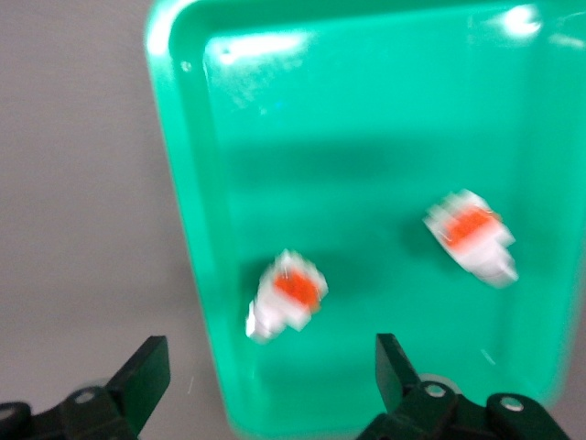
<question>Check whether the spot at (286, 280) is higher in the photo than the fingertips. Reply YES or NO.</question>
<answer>YES.</answer>
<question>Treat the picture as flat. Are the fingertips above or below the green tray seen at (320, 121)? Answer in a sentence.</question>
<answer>The fingertips appear below the green tray seen at (320, 121) in the picture.</answer>
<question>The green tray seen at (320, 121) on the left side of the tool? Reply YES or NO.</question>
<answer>NO</answer>
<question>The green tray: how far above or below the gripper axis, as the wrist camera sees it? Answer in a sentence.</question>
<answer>Go 12.3 cm up.</answer>
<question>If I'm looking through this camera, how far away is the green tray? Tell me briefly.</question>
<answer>Close to 23.5 cm.</answer>
